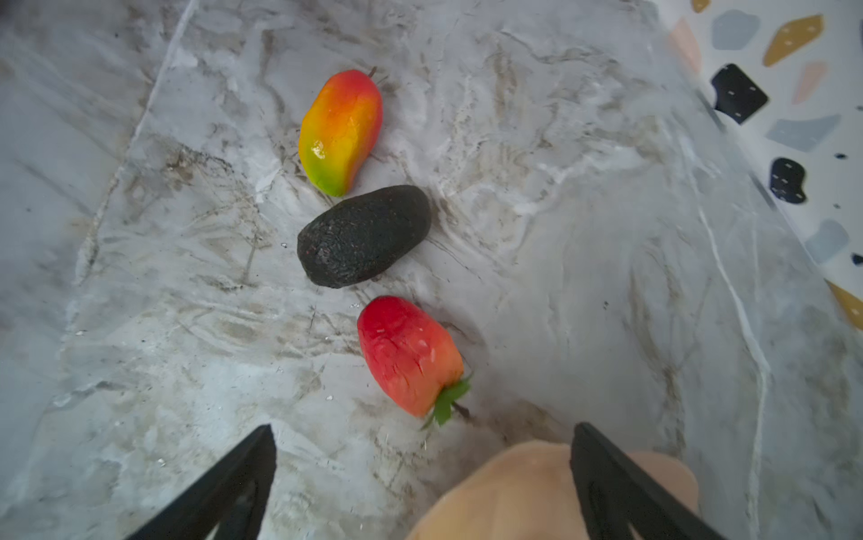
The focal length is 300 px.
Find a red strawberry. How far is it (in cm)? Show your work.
Position in the image: (411, 355)
Edge pixels: (362, 311), (456, 399)
Apparent size = √((456 - 362)² + (399 - 311)²) = 129 px
True size ≈ 7.7 cm
Depth = focal length · true size / apparent size = 300 · 7.7 / 129 = 17.9 cm
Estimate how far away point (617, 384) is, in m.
0.238
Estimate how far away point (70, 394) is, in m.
0.178
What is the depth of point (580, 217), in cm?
26.0
